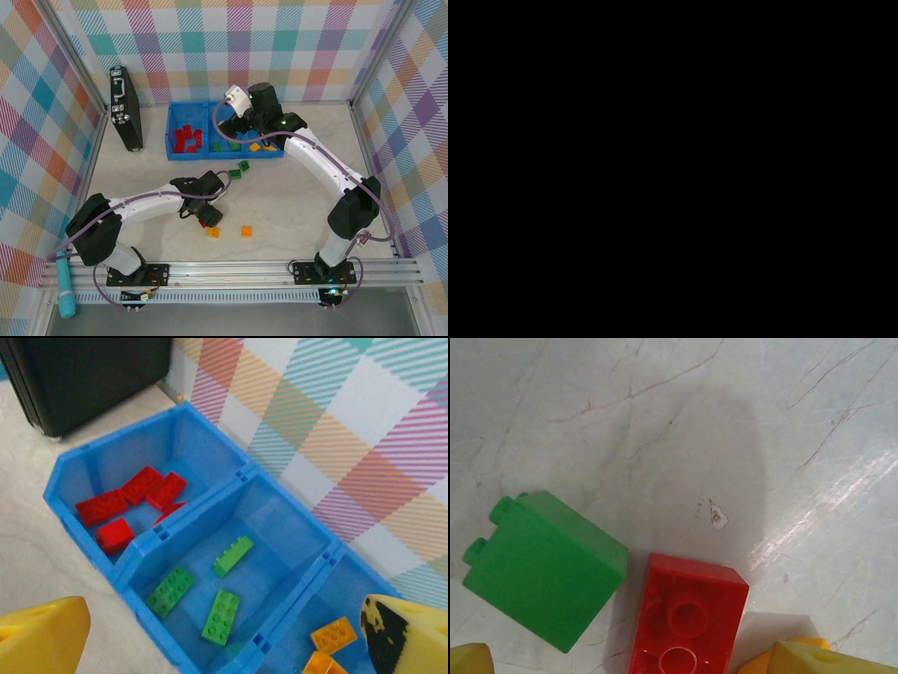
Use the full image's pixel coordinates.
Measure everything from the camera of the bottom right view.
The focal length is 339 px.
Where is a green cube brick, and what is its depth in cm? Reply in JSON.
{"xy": [545, 567], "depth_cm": 9.8}
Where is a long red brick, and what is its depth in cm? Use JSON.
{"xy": [683, 657], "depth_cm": 11.4}
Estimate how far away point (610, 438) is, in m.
0.12
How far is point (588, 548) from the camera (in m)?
0.10
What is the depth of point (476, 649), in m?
0.09
